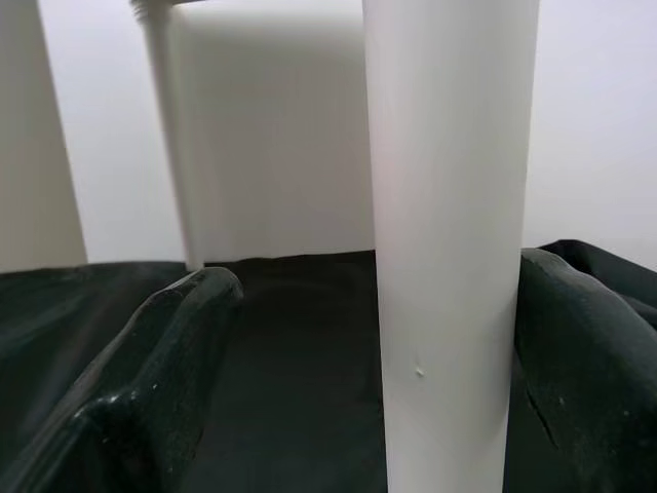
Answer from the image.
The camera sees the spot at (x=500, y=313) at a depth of 8.2 centimeters.
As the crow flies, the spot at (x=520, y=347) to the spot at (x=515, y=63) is 5.5 centimeters.
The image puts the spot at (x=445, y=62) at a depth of 6.8 centimeters.
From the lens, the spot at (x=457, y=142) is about 7.1 centimeters away.
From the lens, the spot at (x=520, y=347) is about 8.6 centimeters away.
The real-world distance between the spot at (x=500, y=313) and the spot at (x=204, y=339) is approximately 5.6 centimeters.
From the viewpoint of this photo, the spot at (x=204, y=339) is 7.2 centimeters away.
